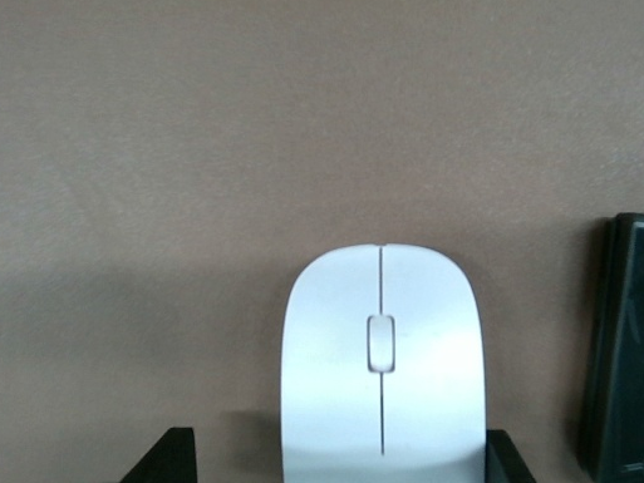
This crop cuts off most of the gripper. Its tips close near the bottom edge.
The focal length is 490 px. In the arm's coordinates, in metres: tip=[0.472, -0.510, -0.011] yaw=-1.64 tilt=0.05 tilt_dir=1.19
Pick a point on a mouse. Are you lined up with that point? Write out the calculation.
Mouse: at (381, 399)
Going straight down, the gripper lands at: (338, 461)
Gap right in the picture ≈ 0.016 m
Gap up in the picture ≈ 0.032 m
Picture right, in the arm's axes = (cos(yaw), sin(yaw)) = (cos(-1.64), sin(-1.64)) = (-0.069, -0.998)
Picture up, in the arm's axes = (-sin(yaw), cos(yaw)) = (0.998, -0.069)
Move = gap right * picture right + gap up * picture up = 0.016 * (-0.069, -0.998) + 0.032 * (0.998, -0.069) = (0.031, -0.018) m
New position = tip + move = (0.472, -0.510) + (0.031, -0.018) = (0.503, -0.528) m
Length of the move = sqrt(0.031^2 + (-0.018)^2) = 0.036 m
Lined up (within 0.02 m)? 0.036 >= 0.02, so no
